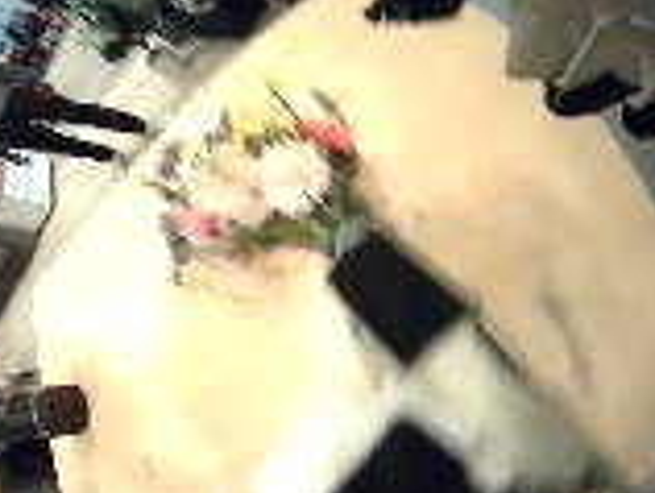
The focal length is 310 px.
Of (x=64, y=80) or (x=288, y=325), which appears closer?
(x=288, y=325)

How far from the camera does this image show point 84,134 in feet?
7.162

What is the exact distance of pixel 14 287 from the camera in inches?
89.23

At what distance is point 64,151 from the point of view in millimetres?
1444

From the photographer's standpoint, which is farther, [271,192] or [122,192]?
[122,192]

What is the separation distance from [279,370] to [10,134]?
192.2 cm

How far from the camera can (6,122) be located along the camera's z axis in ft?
3.354

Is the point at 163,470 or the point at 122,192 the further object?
the point at 122,192

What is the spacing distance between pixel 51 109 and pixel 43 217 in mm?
1594

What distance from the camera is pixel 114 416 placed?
428 mm

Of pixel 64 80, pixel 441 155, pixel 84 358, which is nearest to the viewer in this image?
pixel 441 155

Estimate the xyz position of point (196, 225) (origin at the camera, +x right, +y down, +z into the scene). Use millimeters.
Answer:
(-142, -27, 332)

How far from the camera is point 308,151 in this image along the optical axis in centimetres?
30.7

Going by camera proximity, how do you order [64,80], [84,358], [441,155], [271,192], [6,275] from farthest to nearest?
[64,80] → [6,275] → [84,358] → [441,155] → [271,192]

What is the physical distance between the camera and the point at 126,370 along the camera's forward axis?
0.443 meters

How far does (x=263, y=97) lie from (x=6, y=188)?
2890 millimetres

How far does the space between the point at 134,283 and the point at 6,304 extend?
3.845m

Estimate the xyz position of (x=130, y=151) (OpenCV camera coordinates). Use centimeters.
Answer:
(-125.1, -71.5, 182.6)

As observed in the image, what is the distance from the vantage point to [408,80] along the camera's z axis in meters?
0.397

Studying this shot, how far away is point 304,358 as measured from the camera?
13.99 inches

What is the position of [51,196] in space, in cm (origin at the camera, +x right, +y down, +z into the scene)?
(-255.9, -64.1, 225.5)

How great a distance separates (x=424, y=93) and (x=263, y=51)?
0.280 m

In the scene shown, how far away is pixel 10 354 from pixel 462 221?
401.0 centimetres
